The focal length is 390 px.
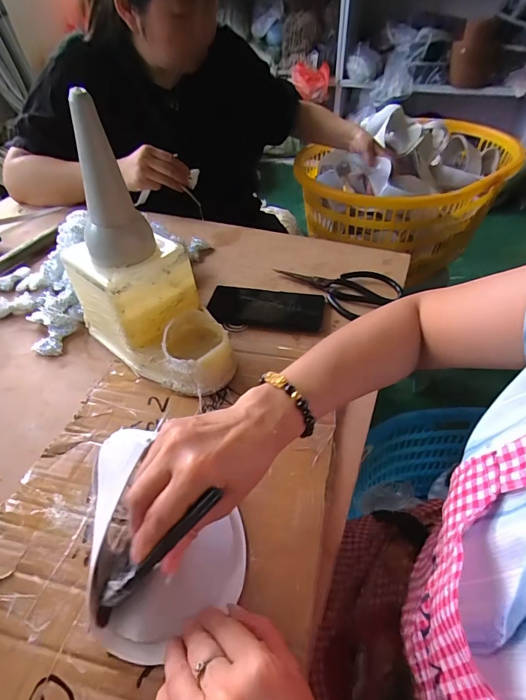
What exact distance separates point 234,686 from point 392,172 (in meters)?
0.954

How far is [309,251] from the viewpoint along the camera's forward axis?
63.1 centimetres

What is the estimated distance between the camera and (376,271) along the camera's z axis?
0.598m

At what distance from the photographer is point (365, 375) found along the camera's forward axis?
0.349 meters

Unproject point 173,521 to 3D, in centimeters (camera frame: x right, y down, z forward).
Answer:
(-5.5, 10.6, 24.1)

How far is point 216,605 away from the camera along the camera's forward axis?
286mm

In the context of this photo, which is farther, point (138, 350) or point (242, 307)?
point (242, 307)

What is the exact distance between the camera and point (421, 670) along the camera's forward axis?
23.9cm

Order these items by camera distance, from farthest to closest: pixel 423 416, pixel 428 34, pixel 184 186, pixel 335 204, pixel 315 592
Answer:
pixel 428 34, pixel 423 416, pixel 335 204, pixel 184 186, pixel 315 592

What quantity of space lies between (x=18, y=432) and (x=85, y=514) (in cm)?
13.3

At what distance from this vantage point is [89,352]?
1.602ft

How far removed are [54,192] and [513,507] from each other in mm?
926

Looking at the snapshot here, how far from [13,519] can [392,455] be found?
3.078 ft

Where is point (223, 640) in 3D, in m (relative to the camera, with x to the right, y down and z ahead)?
(-0.024, 0.173, 0.232)

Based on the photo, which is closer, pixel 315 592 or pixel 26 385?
pixel 315 592

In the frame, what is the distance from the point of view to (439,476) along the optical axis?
1.147 metres

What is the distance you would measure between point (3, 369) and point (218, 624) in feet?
1.301

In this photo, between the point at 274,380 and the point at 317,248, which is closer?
the point at 274,380

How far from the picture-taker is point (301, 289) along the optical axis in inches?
22.16

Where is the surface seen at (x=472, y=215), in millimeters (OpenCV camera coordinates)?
(522, -335, 973)

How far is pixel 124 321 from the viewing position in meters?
0.409

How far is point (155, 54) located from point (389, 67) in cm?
211.5

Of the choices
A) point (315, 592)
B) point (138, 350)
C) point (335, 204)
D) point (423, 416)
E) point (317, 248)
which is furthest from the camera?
point (423, 416)
